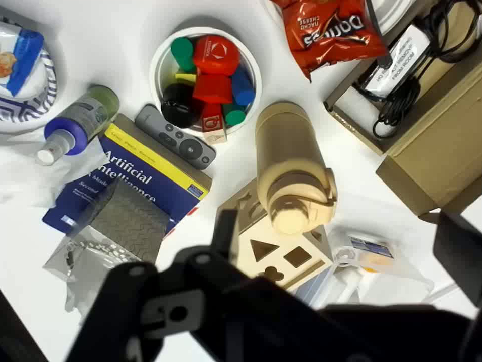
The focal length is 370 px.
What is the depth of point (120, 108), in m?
0.577
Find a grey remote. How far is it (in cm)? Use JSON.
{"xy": [180, 142], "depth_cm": 60.3}
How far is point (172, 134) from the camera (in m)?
0.596
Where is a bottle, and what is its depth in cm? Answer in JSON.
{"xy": [84, 118], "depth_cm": 46.7}
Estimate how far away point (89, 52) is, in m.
0.532
